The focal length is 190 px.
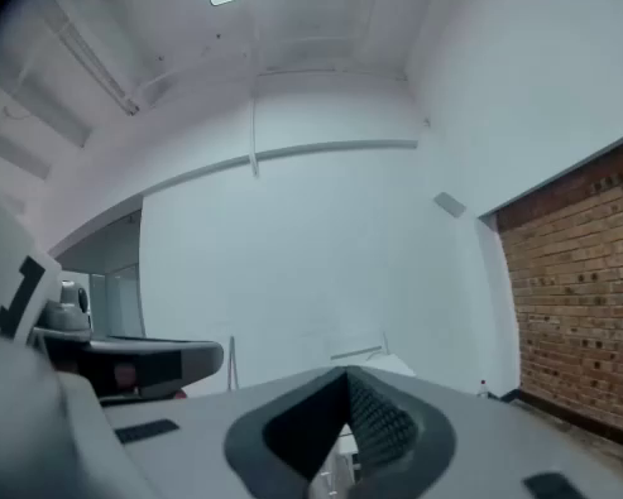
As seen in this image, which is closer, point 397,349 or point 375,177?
point 397,349

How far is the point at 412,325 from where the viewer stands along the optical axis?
993 millimetres

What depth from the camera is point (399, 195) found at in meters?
1.20

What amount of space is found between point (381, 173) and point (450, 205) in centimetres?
53.5

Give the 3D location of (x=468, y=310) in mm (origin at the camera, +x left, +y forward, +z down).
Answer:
(-1044, 977, 398)

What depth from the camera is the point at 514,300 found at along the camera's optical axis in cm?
79.3

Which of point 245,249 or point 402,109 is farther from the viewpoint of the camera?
point 402,109

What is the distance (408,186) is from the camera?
1.22 metres

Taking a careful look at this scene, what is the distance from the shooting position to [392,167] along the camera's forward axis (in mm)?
1261

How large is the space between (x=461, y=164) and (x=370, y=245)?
0.87 meters

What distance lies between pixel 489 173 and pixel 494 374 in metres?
1.34

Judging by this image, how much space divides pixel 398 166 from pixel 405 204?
31.6 centimetres

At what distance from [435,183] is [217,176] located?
5.191ft

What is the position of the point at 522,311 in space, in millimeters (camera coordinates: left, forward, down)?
(-1323, 724, 369)

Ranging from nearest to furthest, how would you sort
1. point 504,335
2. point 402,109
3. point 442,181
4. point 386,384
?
point 386,384 < point 504,335 < point 442,181 < point 402,109

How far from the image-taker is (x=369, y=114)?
1340mm

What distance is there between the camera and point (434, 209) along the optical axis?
1165mm

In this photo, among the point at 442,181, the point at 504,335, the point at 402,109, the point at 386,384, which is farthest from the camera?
the point at 402,109

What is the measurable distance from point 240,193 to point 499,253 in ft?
5.92

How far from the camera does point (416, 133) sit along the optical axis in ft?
4.17

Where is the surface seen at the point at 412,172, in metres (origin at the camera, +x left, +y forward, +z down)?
(-0.719, 1.244, -0.588)

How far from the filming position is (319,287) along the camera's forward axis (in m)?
1.10

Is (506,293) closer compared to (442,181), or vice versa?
(506,293)
